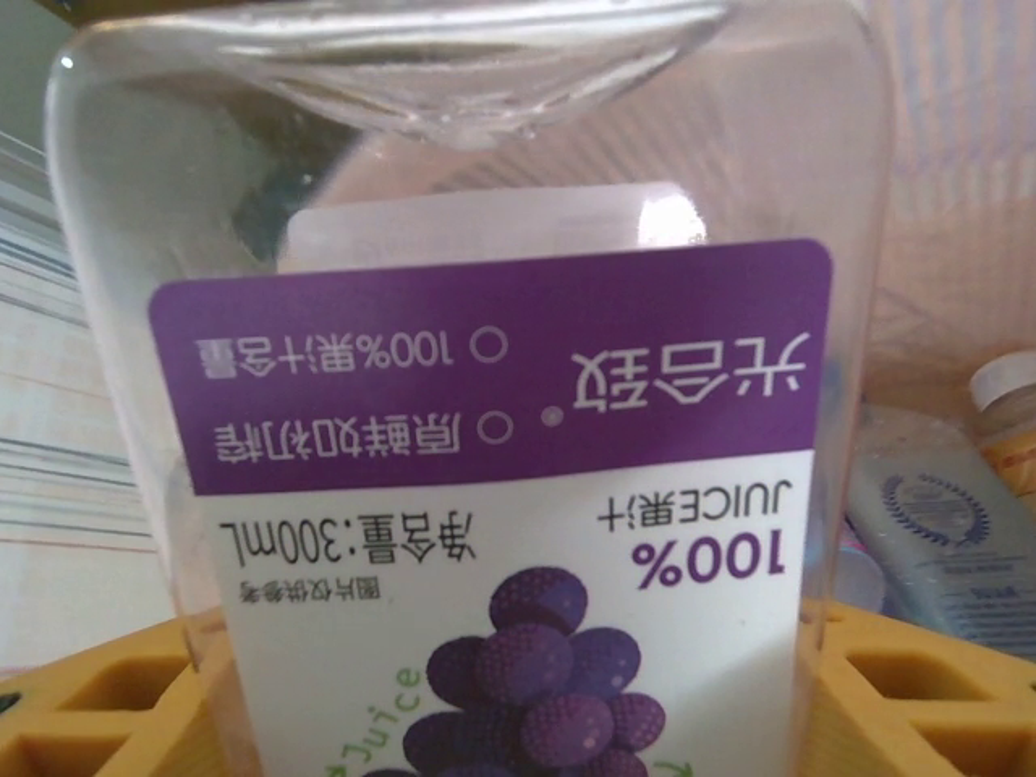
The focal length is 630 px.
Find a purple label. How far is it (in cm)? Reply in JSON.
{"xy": [538, 368], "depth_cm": 5.1}
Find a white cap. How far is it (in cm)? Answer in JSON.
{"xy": [1009, 373], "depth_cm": 22.7}
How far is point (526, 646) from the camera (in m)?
0.06
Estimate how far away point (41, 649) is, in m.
0.28
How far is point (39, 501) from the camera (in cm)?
29.7
